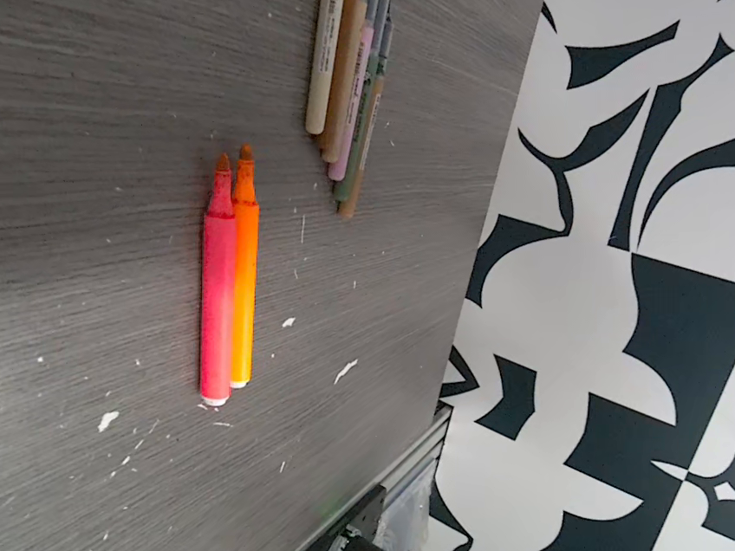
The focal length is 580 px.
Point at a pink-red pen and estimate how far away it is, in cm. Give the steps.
Position in the image: (217, 223)
Opposite edges: (215, 405), (221, 155)
Size in the image = sqrt((221 - 215)^2 + (405 - 155)^2) = 250 px
Real size ≈ 11.9 cm
Distance = focal length * real size / size in the image = 580 * 11.9 / 250 = 27.6 cm
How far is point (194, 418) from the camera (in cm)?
31.8
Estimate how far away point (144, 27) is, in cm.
21.4
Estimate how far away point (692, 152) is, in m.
0.609
